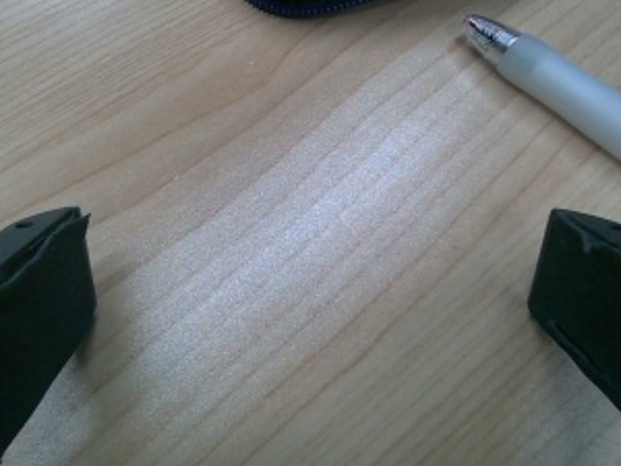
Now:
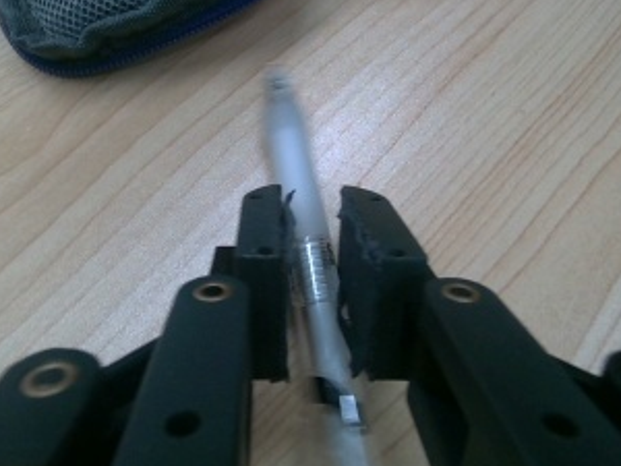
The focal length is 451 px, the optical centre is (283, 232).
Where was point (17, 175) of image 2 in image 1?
[245, 105]
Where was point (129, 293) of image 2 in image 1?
[371, 230]
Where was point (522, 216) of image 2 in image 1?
out of view
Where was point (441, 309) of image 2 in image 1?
on the gripper
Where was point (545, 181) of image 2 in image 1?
out of view
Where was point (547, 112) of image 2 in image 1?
out of view
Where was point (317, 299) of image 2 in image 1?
moved
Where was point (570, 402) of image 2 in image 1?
on the gripper
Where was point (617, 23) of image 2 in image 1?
out of view
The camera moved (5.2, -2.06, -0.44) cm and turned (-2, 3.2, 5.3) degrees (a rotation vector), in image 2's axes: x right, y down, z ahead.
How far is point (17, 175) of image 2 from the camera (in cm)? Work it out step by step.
Match in image 1: (245, 105)
Lens distortion: small
Corrected for the turn = (245, 105) rotated by (2, -3.2, -5.3) degrees = (206, 92)
Shift in x = 206 - 17 = 189 px
Pixels from centre = 206 - 283 = -77 px
Depth = (focal length * move right - pixels from centre * move ahead) / shift = (451 * 5.2 - (-77) * (-0.44)) / 189 = (2345.2 - 33.88) / 189 = 2311.32 / 189 = 12.2 cm
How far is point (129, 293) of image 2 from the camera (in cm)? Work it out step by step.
Match in image 1: (371, 230)
Lens distortion: small
Corrected for the turn = (371, 230) rotated by (2, -3.2, -5.3) degrees = (344, 207)
Shift in x = 344 - 129 = 215 px
Pixels from centre = 344 - 283 = 61 px
Depth = (focal length * move right - pixels from centre * move ahead) / shift = (451 * 5.2 - 61 * (-0.44)) / 215 = (2345.2 - (-26.84)) / 215 = 2372.04 / 215 = 11.0 cm
